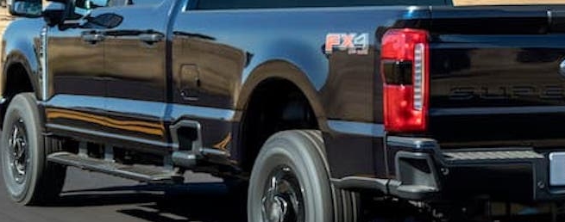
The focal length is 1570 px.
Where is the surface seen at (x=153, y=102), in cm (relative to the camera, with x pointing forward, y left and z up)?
(935, 77, 5)

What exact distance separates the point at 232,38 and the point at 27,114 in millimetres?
3265

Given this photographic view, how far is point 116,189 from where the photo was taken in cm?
1238

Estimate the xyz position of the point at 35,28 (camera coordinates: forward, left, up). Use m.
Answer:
(11.31, 1.77, 0.59)

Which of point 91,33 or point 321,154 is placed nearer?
point 321,154

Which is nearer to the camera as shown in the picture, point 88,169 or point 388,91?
point 388,91

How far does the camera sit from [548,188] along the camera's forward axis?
22.9 feet

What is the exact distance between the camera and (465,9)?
273 inches

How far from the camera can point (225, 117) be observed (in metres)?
8.48

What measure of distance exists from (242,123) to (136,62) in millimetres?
1439

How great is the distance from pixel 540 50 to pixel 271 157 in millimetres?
1585

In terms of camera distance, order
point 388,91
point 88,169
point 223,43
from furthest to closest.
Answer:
point 88,169 > point 223,43 > point 388,91

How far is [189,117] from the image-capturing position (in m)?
8.87

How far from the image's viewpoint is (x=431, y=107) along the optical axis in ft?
22.5

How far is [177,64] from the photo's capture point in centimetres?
902

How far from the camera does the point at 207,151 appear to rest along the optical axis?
8735 millimetres

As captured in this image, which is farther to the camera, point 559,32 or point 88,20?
point 88,20

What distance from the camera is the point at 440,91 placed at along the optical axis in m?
6.88

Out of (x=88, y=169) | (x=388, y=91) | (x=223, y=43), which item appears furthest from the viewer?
(x=88, y=169)

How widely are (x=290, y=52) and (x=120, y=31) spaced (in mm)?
2273

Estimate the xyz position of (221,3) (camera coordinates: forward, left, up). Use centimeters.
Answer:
(926, 36, 64)

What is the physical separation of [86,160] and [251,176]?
2372 mm

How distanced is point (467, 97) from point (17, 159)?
5.41 metres
